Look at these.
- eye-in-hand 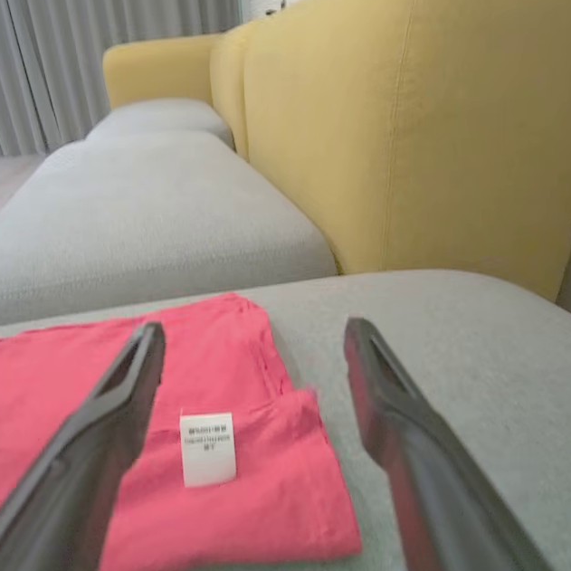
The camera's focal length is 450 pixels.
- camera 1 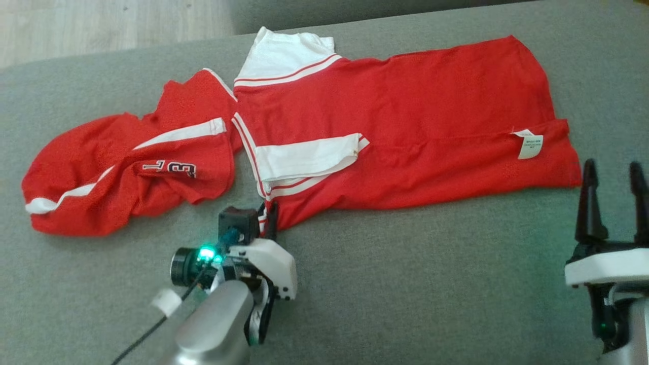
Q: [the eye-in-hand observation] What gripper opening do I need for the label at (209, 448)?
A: Probably around 2.6 centimeters.
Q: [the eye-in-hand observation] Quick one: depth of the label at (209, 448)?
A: Its depth is about 21.4 centimeters.
